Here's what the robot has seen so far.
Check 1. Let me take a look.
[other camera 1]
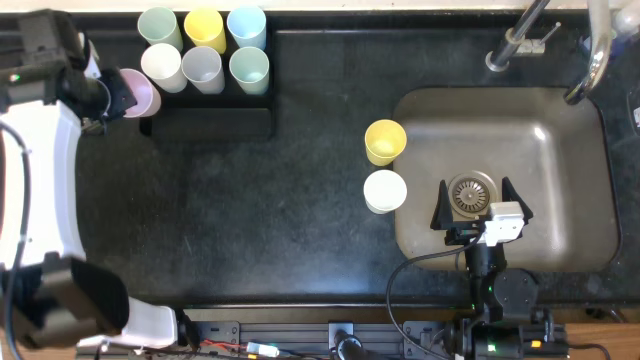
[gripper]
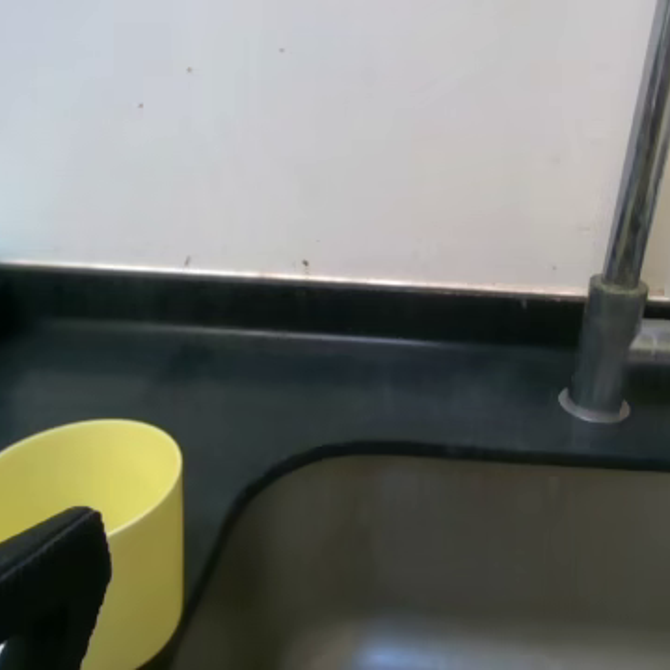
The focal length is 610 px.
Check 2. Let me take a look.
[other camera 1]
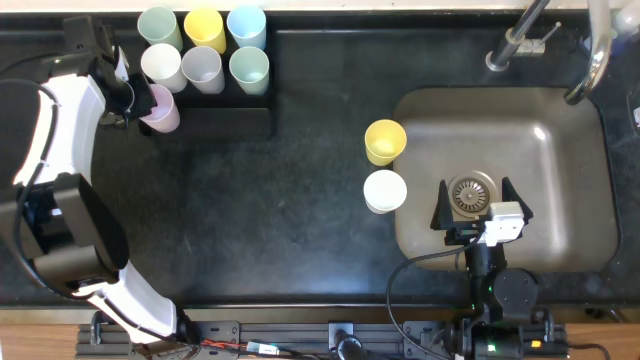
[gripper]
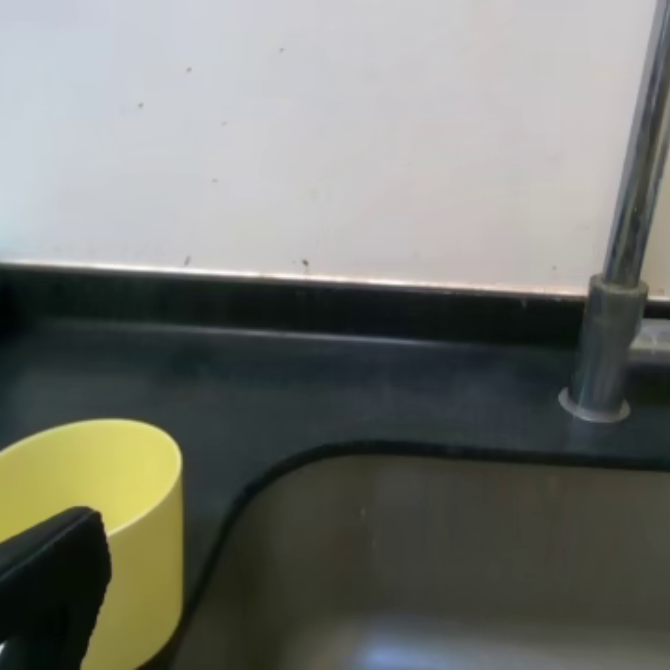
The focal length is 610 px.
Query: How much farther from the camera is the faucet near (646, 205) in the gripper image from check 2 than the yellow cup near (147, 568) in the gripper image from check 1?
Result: 5.4 inches
